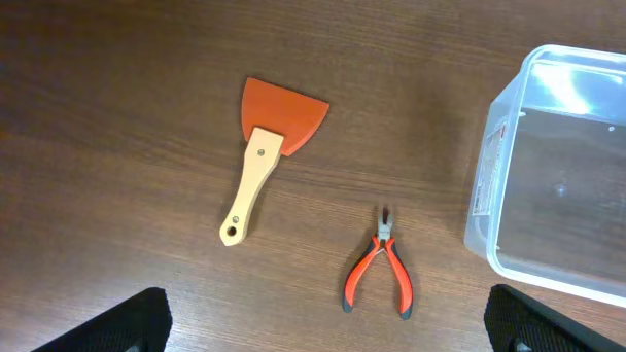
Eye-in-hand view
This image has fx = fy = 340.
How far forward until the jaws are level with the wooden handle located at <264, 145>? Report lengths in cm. Around 26.9 centimeters forward.
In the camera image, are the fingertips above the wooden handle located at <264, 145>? No.
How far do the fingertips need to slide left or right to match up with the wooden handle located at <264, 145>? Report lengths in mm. Roughly 71 millimeters to the left for the wooden handle located at <264, 145>.
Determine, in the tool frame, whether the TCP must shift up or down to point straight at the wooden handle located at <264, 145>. In the gripper's frame, the vertical direction toward the wooden handle located at <264, 145> is down.
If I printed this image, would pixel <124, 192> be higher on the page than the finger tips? Yes.
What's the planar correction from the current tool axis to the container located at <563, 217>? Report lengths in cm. To line the gripper up with the container located at <563, 217> in its own frame, it should move 24.1 centimeters to the right and 10.7 centimeters down.
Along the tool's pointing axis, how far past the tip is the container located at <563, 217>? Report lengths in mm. 222 millimeters ahead.
